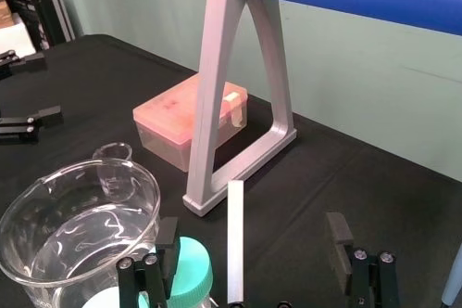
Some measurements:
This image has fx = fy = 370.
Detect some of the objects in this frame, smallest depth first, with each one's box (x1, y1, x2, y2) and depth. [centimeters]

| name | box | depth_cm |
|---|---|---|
| small clear glass beaker | [93, 142, 132, 201] | 25.9 |
| clear glass beaker | [93, 142, 132, 160] | 38.3 |
| pink plastic box | [133, 75, 247, 172] | 40.0 |

